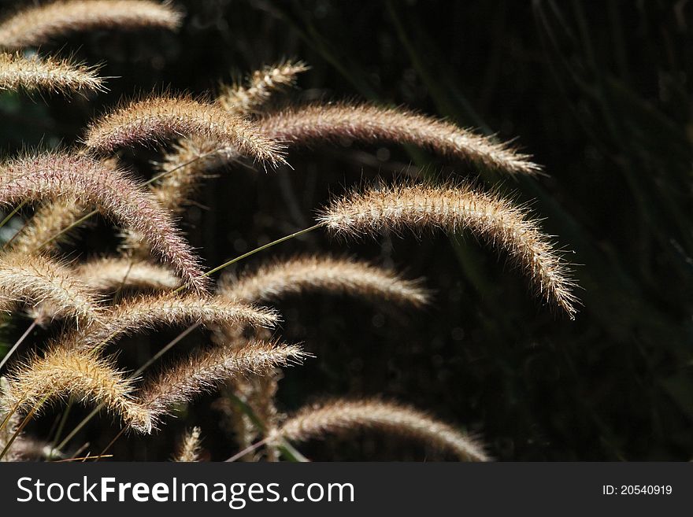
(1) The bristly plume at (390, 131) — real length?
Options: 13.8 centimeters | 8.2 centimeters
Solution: 13.8 centimeters
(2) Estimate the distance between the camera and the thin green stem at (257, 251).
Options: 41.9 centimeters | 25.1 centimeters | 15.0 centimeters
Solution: 41.9 centimeters
